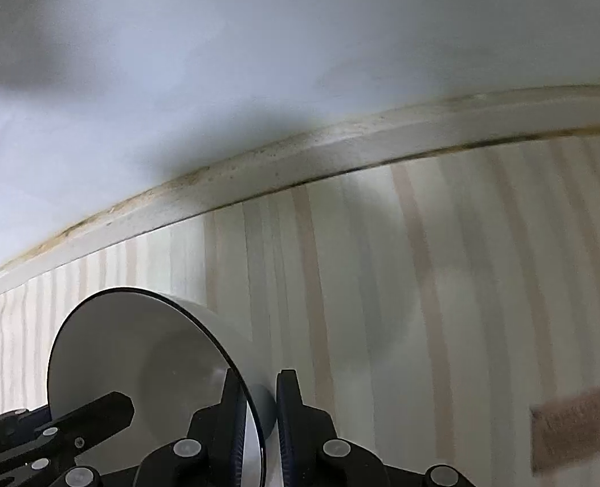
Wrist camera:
Comparing the spot at pixel (40, 101) with the spot at pixel (354, 232), the nearer to the camera is the spot at pixel (40, 101).
From where the picture was taken, the spot at pixel (433, 409) is about 0.206 m away.
The spot at pixel (312, 66) and the spot at pixel (300, 25) sit about 0.033 m from each other.
The distance from the camera to the spot at pixel (419, 342) is 0.224 m.
The direct distance between the spot at pixel (419, 342) and the spot at pixel (40, 101) works out to 0.292 m.
Comparing how far the spot at pixel (312, 66) and the spot at pixel (300, 25) are from the camera, the farther is the spot at pixel (312, 66).
